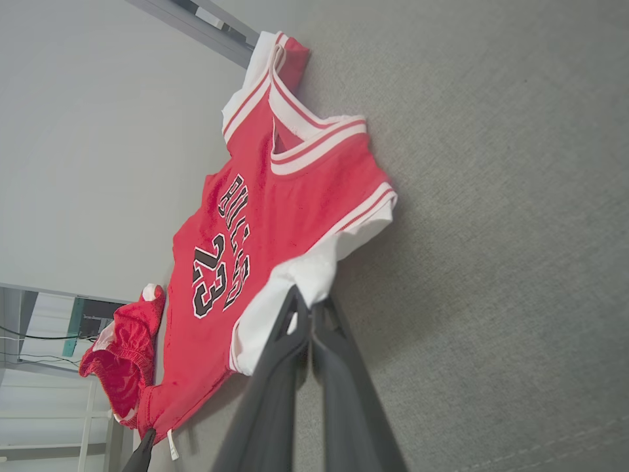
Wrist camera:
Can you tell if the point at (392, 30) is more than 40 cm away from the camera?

no

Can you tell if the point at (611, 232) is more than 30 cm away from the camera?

no

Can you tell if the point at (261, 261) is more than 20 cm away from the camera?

yes

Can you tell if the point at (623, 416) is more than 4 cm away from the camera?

yes

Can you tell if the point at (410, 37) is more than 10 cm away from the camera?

yes

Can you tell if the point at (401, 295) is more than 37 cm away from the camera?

no

